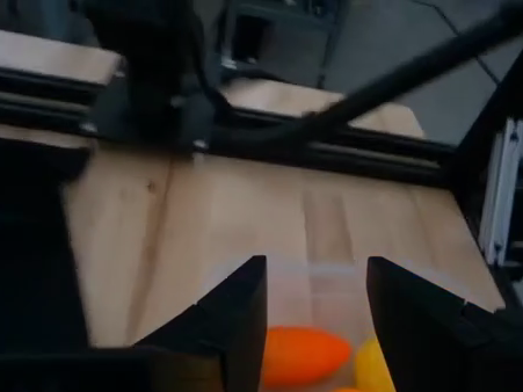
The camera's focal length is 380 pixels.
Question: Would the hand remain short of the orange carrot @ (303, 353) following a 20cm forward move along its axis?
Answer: no

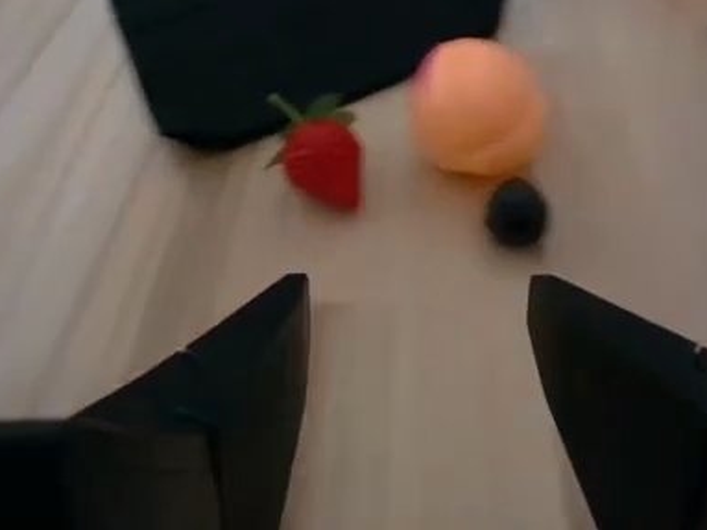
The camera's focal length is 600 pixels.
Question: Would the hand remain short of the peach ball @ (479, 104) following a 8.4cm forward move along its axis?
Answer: yes

